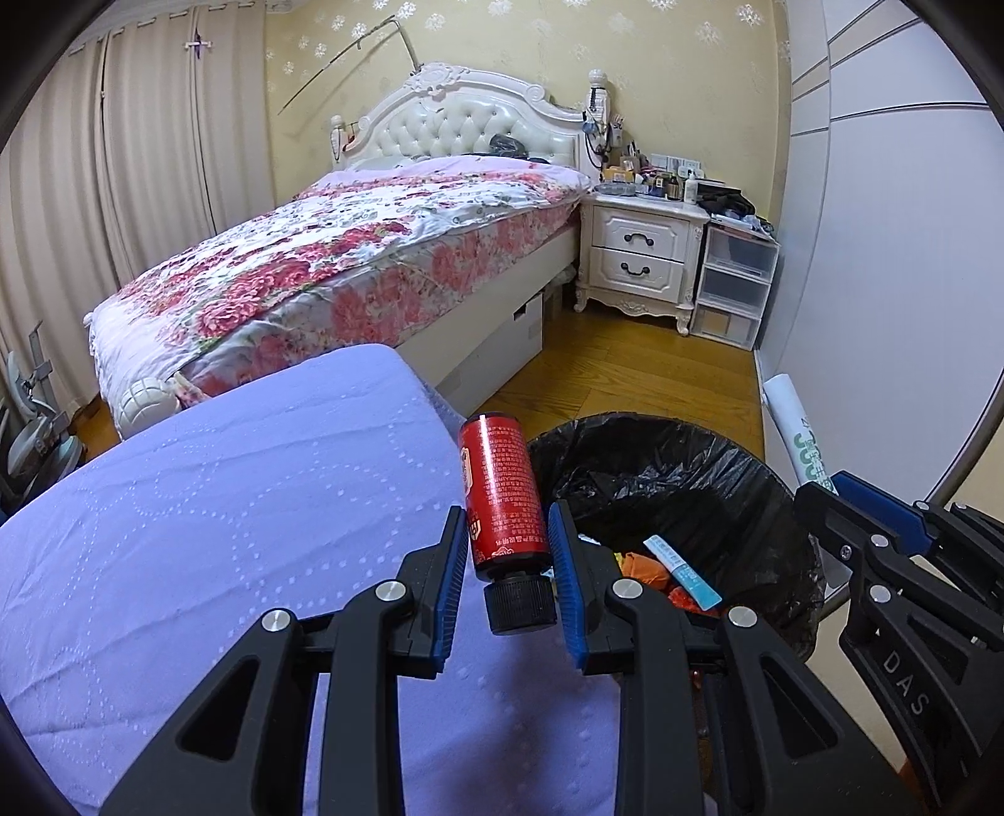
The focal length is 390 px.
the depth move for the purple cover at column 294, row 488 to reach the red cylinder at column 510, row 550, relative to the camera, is closer
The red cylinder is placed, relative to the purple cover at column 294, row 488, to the right in this shot.
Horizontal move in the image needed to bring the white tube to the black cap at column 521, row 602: left.
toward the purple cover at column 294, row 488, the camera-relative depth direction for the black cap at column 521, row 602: farther
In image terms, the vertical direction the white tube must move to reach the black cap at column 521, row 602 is down.
